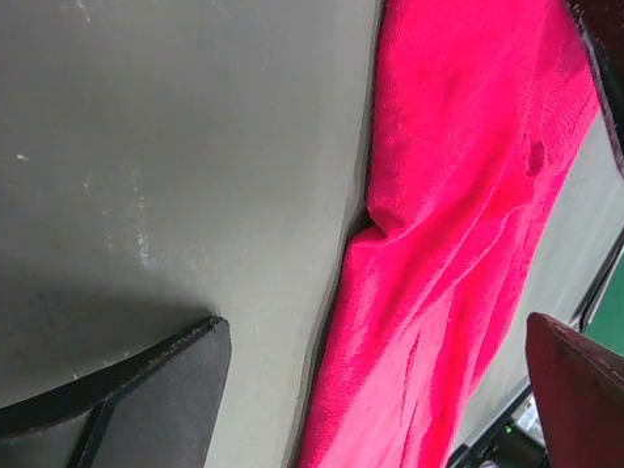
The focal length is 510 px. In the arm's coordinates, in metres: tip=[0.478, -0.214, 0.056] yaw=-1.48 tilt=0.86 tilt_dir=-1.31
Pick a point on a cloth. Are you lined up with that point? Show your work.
Cloth: at (485, 101)
Where the gripper would land if lowered vertically: (295, 272)
Error right in the picture ≈ 0.075 m
Error up in the picture ≈ 0.037 m
Picture right, in the arm's axes = (cos(yaw), sin(yaw)) = (cos(-1.48), sin(-1.48)) = (0.091, -0.996)
Picture up, in the arm's axes = (-sin(yaw), cos(yaw)) = (0.996, 0.091)
Move = error right × picture right + error up × picture up = 0.075 × (0.091, -0.996) + 0.037 × (0.996, 0.091) = (0.044, -0.071) m
Target = tip + move = (0.478, -0.214) + (0.044, -0.071) = (0.522, -0.285) m
Distance to move = √(0.044² + (-0.071)²) = 0.084 m
Lined up (within 0.02 m)? 0.084 ≥ 0.02, so no
